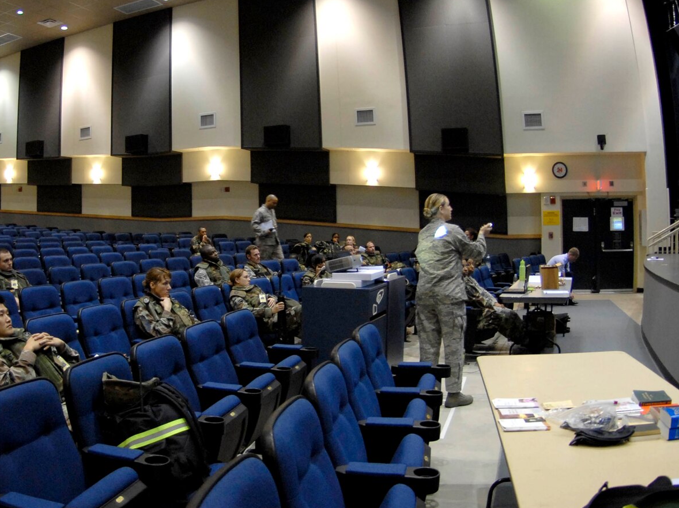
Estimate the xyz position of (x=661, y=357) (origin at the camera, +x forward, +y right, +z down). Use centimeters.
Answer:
(533, 272, 88)

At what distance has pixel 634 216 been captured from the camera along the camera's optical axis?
11839mm

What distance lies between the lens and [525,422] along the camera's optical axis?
2167 millimetres

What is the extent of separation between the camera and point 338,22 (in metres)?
12.7

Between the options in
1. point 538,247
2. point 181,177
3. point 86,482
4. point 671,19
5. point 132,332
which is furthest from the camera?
point 181,177

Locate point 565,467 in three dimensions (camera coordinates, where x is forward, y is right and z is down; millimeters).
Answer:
(1810, 650, 616)

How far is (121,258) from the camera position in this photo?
7.96 meters

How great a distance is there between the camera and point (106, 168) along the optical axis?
16795 millimetres

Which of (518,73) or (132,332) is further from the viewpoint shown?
(518,73)

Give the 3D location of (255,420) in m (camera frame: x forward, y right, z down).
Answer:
(3.19, -0.44, 0.86)

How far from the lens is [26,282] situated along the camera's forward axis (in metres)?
5.75

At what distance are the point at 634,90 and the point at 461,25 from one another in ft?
11.1

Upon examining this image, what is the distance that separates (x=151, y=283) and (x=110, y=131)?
41.3 feet

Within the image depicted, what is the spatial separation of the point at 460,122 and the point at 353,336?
9.59 m

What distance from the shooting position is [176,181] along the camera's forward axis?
1537cm

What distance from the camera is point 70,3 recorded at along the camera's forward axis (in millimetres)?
14190

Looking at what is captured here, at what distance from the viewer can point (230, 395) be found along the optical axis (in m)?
3.15

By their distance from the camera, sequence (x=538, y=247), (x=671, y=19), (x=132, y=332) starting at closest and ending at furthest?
1. (x=132, y=332)
2. (x=671, y=19)
3. (x=538, y=247)

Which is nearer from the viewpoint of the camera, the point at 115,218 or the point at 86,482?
the point at 86,482

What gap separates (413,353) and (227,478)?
17.5 feet

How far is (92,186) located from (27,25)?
4498 millimetres

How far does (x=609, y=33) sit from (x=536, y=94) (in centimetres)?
163

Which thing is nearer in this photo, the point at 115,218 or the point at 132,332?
the point at 132,332
